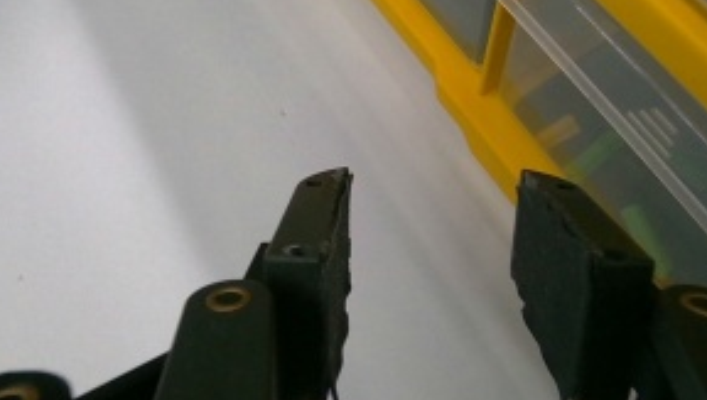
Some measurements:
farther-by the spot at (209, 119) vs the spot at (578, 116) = 3.0 in.
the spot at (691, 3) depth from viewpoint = 3.9 in.
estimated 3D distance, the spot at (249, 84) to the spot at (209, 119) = 0.9 in.
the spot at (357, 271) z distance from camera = 8.3 in.
